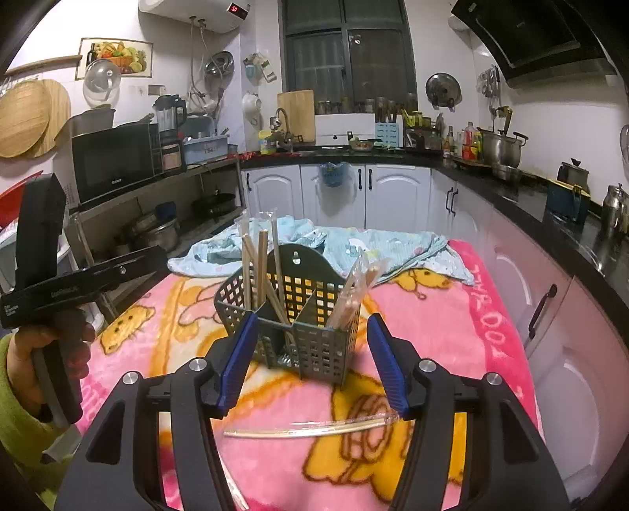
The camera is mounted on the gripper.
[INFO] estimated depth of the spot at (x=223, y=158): 56.4 inches
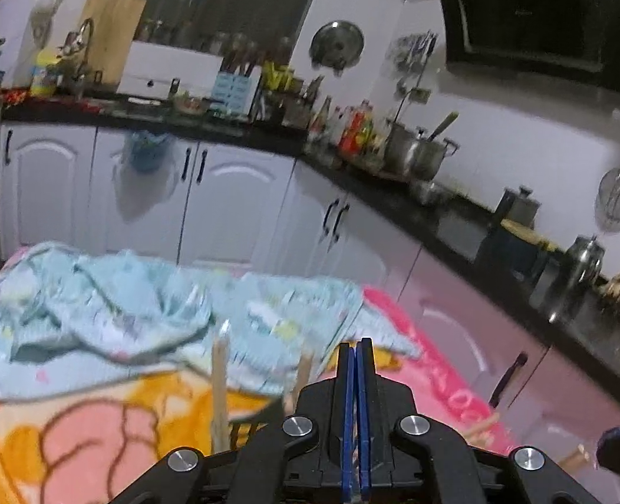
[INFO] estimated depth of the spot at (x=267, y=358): 19.0 inches
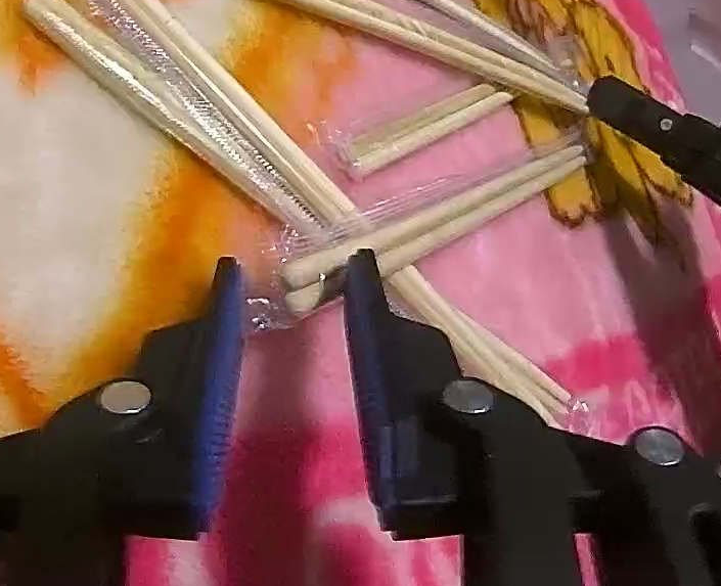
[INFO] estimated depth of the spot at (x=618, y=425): 8.8 inches
